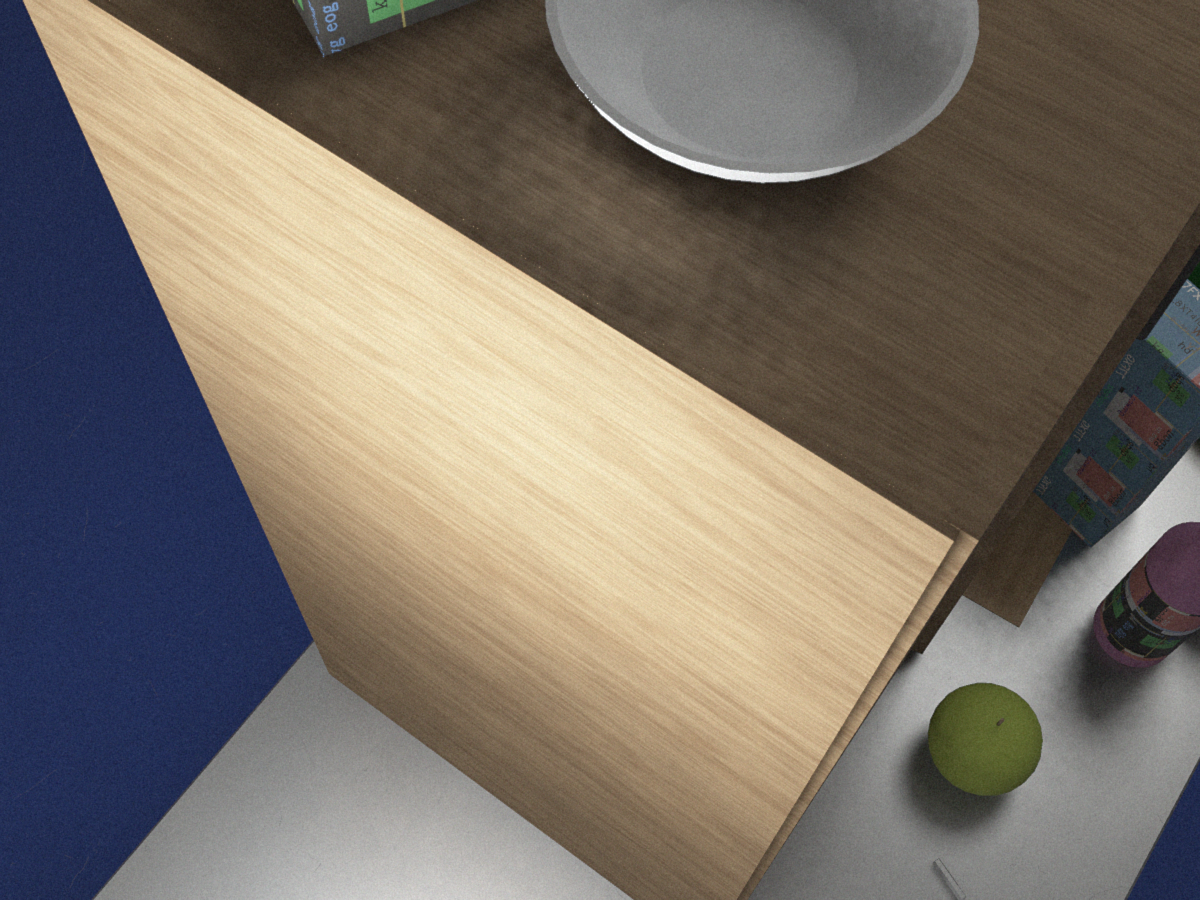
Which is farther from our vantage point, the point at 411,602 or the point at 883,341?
the point at 411,602

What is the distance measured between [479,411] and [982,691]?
24.47 inches

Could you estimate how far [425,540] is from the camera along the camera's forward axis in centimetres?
63.6

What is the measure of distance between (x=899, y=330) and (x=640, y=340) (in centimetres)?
6.8

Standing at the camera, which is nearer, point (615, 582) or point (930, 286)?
point (930, 286)

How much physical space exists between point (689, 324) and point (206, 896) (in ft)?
2.45

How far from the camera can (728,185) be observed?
40.0 centimetres

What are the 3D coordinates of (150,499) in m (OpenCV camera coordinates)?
(-0.556, 0.061, 1.790)

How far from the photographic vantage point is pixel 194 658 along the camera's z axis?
1699 millimetres

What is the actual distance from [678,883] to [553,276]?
56.1 cm

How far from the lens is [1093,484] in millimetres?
1060

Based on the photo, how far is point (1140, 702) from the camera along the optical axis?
1.06 meters

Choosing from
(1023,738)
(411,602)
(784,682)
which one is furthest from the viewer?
(1023,738)

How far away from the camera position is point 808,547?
1.330 ft

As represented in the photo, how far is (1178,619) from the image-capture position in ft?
3.23

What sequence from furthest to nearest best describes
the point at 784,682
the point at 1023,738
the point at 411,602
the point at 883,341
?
the point at 1023,738, the point at 411,602, the point at 784,682, the point at 883,341

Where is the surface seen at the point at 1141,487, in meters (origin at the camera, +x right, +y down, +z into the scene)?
(0.381, 0.026, 1.018)

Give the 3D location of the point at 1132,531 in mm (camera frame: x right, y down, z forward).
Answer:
(412, 63, 1121)

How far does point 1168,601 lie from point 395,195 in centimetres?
74.3

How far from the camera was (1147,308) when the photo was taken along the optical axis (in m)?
0.65

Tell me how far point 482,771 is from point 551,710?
263mm

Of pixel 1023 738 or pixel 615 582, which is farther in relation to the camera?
pixel 1023 738

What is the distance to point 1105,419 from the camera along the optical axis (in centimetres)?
100.3
